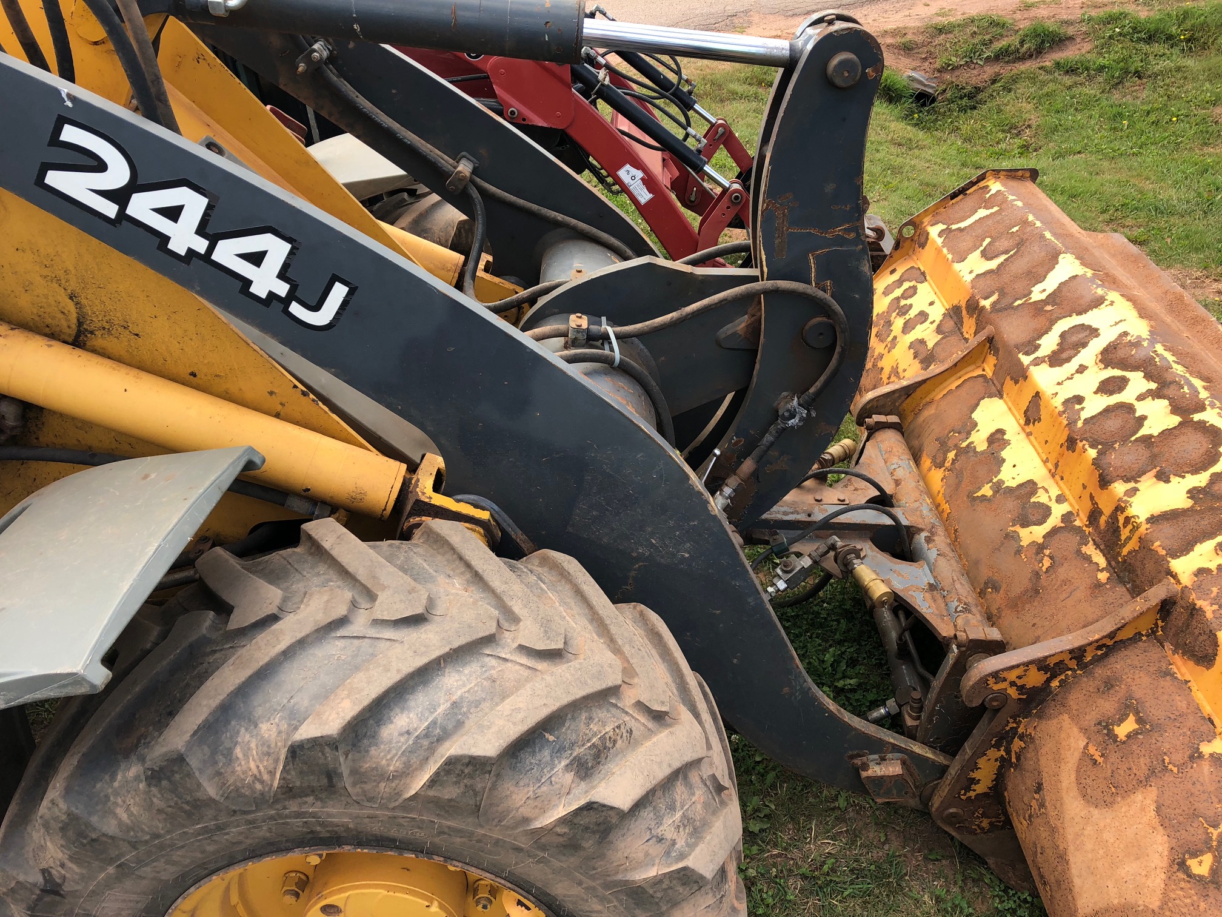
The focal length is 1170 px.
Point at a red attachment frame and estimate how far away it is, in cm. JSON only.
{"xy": [607, 143], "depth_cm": 301.1}
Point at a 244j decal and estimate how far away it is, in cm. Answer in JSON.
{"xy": [186, 222], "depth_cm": 132.7}
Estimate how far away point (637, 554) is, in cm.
156.0
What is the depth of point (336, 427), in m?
1.458
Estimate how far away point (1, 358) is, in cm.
135.9
